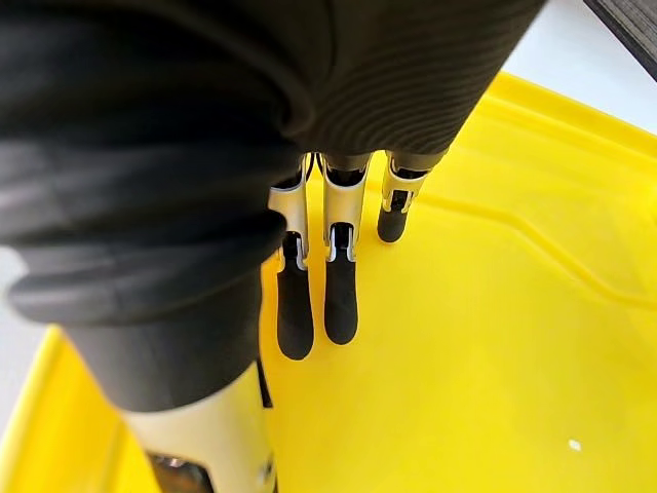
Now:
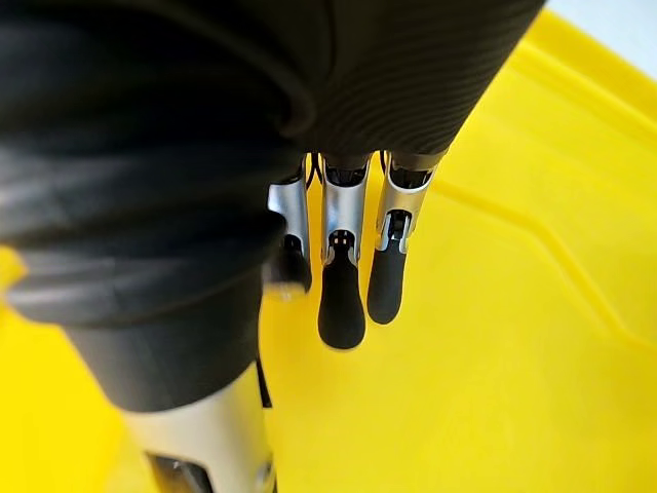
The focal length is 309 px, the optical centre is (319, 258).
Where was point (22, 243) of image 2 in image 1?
on the gripper
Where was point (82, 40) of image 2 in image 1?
on the gripper
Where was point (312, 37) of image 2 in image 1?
on the gripper
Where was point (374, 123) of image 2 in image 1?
on the gripper
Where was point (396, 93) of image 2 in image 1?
on the gripper
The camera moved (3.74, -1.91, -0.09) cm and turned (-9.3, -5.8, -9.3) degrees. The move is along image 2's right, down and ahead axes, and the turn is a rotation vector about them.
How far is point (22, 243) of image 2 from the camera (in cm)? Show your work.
Same point in image 1: it moves with the camera, so can't triangulate
Estimated depth ≈ 4.5 cm
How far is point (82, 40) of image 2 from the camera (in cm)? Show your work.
Same point in image 1: it moves with the camera, so can't triangulate
Estimated depth ≈ 3.5 cm
